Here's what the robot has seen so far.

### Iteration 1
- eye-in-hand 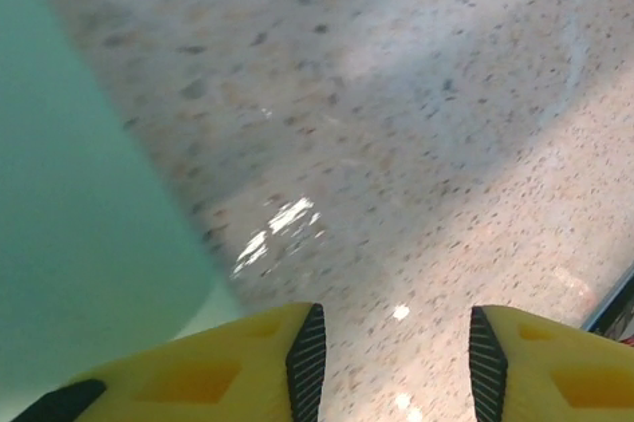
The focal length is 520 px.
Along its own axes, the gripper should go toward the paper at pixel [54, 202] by 53 millimetres left and 27 millimetres up.

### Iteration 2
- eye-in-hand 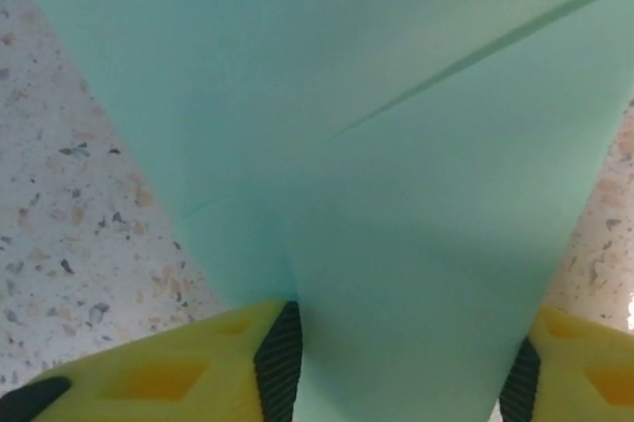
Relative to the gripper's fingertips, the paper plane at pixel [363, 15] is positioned 6 millimetres left, 50 millimetres up and 24 millimetres forward.
